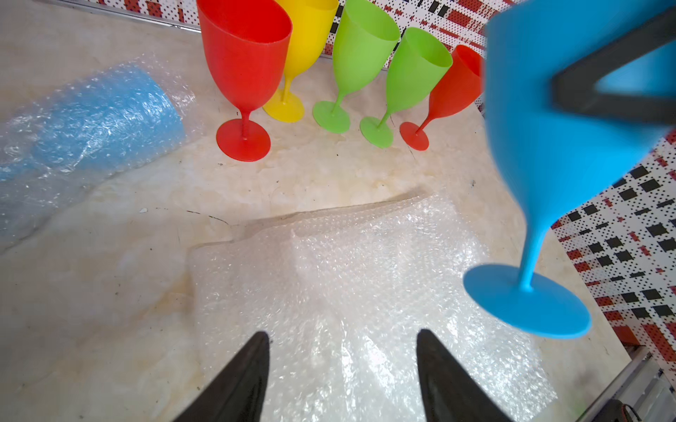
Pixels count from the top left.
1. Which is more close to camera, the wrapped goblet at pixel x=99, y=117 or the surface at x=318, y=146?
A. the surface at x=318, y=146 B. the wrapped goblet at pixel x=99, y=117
B
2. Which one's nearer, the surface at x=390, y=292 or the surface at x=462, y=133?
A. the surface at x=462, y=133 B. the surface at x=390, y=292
B
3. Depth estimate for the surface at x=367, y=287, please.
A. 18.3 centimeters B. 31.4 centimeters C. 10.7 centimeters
B
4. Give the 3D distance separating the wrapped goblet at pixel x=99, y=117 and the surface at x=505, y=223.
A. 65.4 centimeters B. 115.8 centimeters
A
